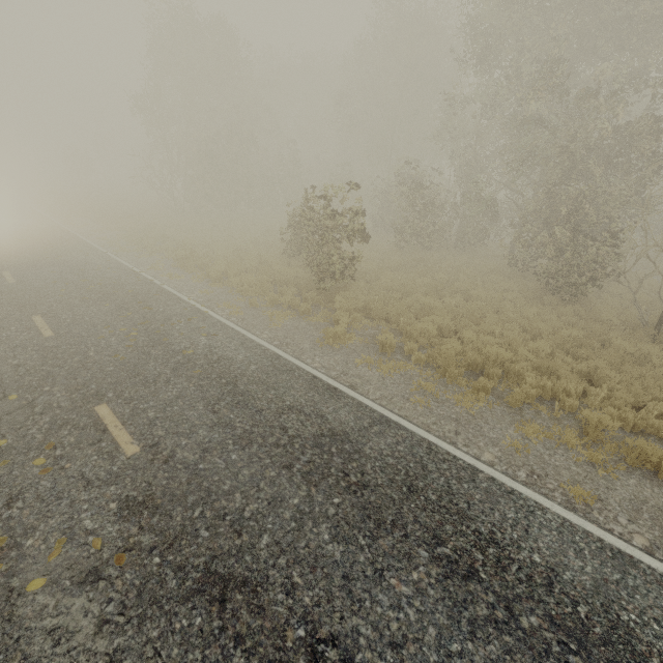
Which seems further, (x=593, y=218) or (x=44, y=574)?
(x=593, y=218)

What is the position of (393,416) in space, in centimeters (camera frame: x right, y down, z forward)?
(114, 158, 613)

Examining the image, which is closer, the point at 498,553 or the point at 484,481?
the point at 498,553

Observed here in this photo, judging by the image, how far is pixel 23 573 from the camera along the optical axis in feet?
11.2

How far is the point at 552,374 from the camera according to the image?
8.26m

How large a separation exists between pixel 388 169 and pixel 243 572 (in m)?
27.0

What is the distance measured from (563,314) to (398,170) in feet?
34.2

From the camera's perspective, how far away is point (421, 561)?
3762 mm

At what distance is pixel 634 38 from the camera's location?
1234cm

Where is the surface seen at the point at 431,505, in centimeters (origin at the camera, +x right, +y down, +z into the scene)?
(134, 233, 446)

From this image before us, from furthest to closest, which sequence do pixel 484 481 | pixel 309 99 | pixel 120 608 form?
pixel 309 99 > pixel 484 481 > pixel 120 608

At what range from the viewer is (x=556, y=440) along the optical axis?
19.8 ft

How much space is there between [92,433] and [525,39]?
19194mm

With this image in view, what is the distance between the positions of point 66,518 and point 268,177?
96.3 ft

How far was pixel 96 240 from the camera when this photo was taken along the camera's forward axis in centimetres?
1753

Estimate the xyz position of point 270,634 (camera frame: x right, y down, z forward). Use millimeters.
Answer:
(-562, 2810, 3074)

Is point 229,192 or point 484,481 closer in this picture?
point 484,481

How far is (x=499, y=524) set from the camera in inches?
169

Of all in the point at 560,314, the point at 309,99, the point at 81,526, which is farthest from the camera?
the point at 309,99

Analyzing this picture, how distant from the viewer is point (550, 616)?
3.38 meters

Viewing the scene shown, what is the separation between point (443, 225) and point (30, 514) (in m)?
19.7

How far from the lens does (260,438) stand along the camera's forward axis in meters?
5.29
